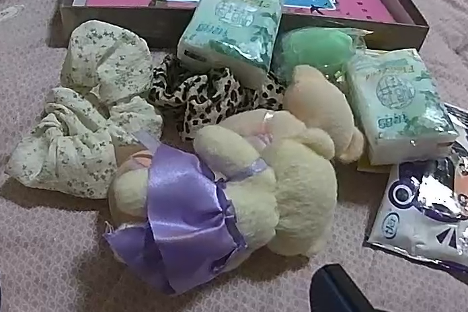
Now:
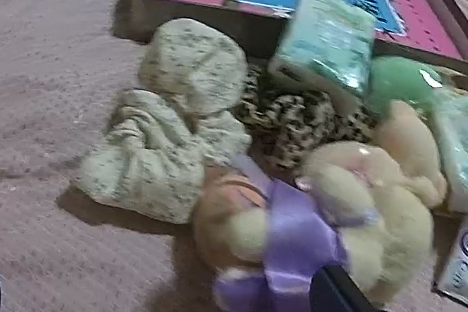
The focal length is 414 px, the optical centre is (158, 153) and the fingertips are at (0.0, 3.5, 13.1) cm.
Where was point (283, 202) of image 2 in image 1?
[164, 161]
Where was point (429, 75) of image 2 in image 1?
[347, 40]
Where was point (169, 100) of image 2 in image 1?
[85, 93]
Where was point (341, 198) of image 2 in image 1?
[224, 155]
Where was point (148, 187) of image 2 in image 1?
[65, 167]
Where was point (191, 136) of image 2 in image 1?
[105, 121]
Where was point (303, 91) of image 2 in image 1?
[209, 70]
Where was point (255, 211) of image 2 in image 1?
[138, 171]
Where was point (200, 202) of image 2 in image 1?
[112, 176]
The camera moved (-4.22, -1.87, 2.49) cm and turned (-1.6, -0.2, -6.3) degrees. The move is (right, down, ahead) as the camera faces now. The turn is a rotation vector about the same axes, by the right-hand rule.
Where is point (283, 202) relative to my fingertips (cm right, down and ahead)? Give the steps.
Same point in image 1: (164, 161)
Lens distortion: small
Without the rotation = (164, 161) rotated by (1.6, 0.2, 6.3) degrees = (165, 150)
Parallax in x = 165 - 283 = -118 px
Pixels from centre = 165 - 158 = 7 px
Depth = (focal length * move right - pixels from centre * move ahead) / parallax = (414 * (-4.22) - 7 * 2.49) / (-118) = (-1747.08 - 17.43) / (-118) = -1764.51 / (-118) = 15.0 cm
Right of the camera: about 4.7 cm
Down from the camera: about 1.8 cm
From the fingertips = (right, down, depth) - fingertips = (4.7, 1.8, 15.0) - (0.0, 3.5, 13.1) = (4.7, -1.7, 1.9) cm
Is that point where the fingertips would close? no
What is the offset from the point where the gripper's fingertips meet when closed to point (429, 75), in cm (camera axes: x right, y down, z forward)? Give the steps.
Same point in image 1: (347, 40)
Lens distortion: too large to triangulate
Depth by eye: about 21.7 cm
Right of the camera: about 17.1 cm
Down from the camera: about -4.9 cm
From the fingertips = (right, down, depth) - fingertips = (17.1, -4.9, 21.7) - (0.0, 3.5, 13.1) = (17.1, -8.4, 8.6) cm
Is that point where the fingertips would close? no
